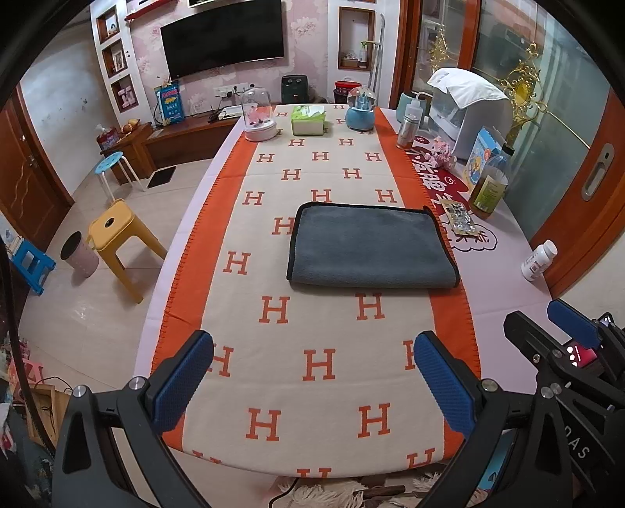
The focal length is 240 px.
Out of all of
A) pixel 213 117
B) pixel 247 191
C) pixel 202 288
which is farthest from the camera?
pixel 213 117

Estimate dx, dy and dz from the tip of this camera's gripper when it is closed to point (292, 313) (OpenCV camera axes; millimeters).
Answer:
(-28, 40, 232)

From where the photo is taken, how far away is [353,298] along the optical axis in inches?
14.77

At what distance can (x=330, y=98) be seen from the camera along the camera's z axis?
5.832 feet

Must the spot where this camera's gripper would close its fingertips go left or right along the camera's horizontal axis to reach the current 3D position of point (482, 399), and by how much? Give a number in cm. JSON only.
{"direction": "right", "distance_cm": 6.0}

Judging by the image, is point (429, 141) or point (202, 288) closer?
point (202, 288)

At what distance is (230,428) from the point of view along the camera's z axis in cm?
26.2

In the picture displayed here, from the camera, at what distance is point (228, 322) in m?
0.354

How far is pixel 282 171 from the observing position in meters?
0.569

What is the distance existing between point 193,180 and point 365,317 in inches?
77.66

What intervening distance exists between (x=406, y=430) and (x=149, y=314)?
1.495 ft

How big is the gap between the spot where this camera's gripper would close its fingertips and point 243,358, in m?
0.238

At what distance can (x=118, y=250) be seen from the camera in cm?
140.3

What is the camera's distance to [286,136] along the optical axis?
682 millimetres

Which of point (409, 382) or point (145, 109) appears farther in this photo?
point (145, 109)

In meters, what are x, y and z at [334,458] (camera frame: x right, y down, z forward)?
(0.031, 0.255, 0.241)

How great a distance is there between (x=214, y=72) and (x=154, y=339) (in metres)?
2.330

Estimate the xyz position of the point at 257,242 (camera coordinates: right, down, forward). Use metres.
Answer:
(-0.101, -0.043, 0.442)

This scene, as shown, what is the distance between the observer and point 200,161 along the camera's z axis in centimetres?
195.8

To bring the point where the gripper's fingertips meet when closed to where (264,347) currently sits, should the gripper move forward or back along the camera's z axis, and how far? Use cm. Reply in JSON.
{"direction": "forward", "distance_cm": 20.2}

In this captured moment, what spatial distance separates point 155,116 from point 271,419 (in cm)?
274.7

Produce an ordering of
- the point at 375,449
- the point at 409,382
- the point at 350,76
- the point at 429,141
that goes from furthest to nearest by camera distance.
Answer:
1. the point at 350,76
2. the point at 429,141
3. the point at 409,382
4. the point at 375,449

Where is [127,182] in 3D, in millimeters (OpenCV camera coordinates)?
(-1947, -878, 1894)

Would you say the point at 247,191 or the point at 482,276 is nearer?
the point at 482,276

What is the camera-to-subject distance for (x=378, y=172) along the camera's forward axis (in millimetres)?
567

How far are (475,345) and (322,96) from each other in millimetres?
2248

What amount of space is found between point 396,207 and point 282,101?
1.789 m
